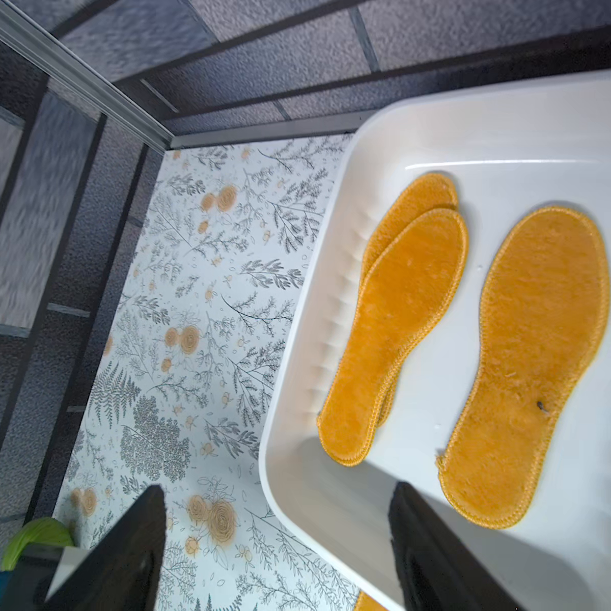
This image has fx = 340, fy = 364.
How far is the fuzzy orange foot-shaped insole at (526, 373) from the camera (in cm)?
24.5
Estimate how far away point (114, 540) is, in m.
0.074
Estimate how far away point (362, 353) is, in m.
0.324
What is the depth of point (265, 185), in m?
0.466
